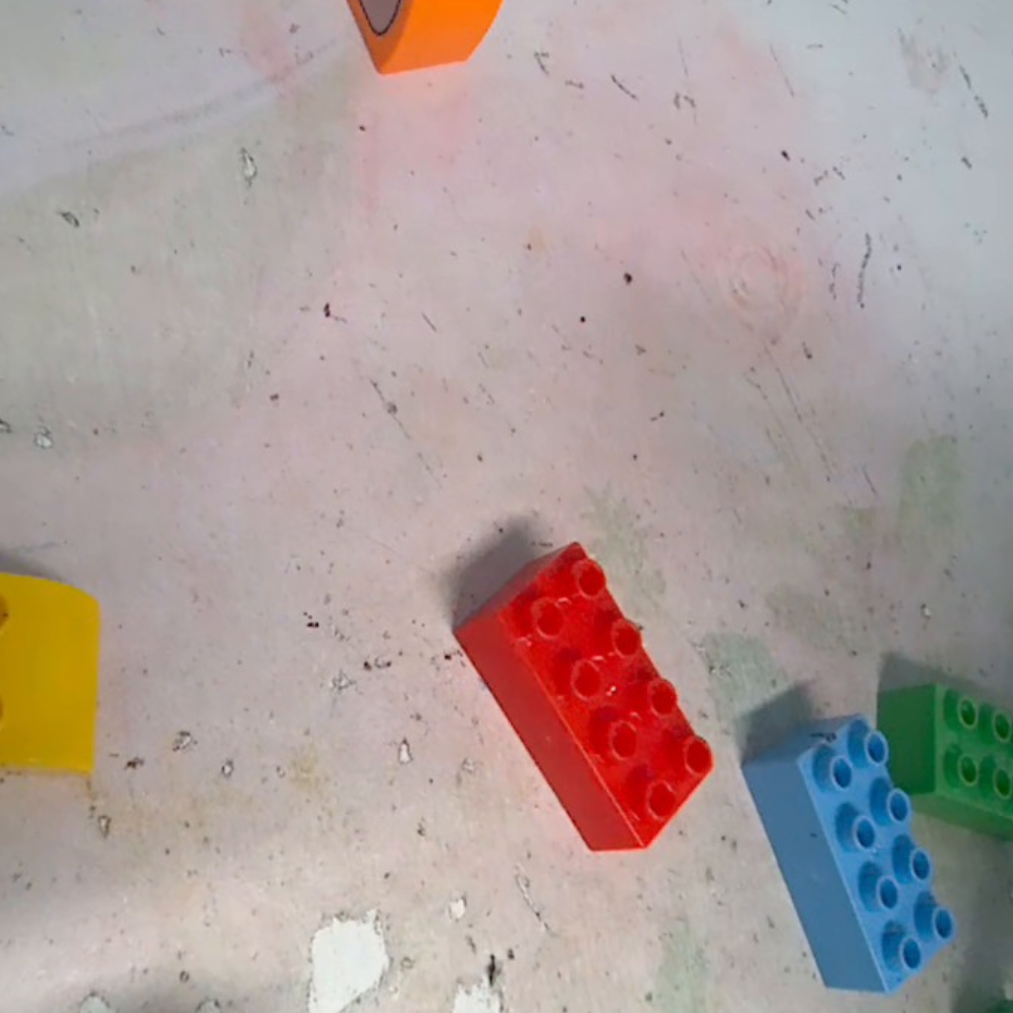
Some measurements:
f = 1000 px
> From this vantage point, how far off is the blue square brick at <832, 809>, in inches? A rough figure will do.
11 in or so.
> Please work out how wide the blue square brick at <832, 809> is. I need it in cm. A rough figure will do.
It measures about 4 cm.
